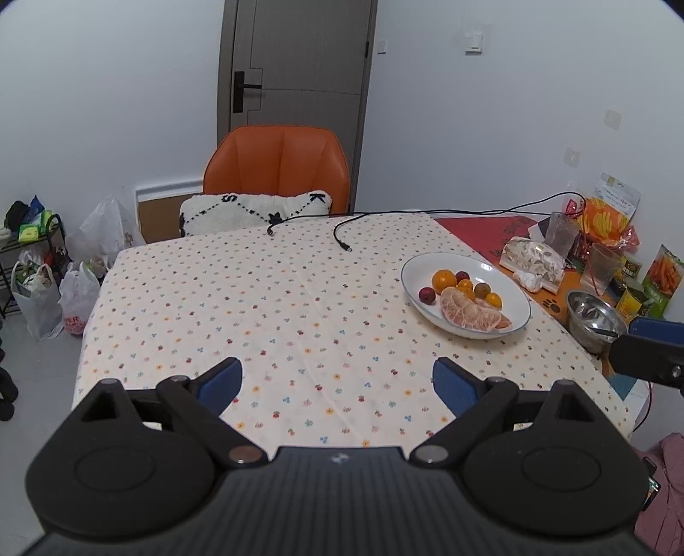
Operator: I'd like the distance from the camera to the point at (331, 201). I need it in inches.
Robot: Its depth is about 38.4 inches.
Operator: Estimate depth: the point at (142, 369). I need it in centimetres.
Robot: Estimated at 30.9 centimetres.
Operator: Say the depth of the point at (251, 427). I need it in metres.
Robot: 0.275 metres.
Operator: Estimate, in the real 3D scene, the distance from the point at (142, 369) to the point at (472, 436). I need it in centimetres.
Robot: Best guess: 36.1 centimetres.
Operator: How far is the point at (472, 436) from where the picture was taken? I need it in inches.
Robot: Close to 2.6 inches.
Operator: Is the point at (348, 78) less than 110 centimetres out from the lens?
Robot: No.
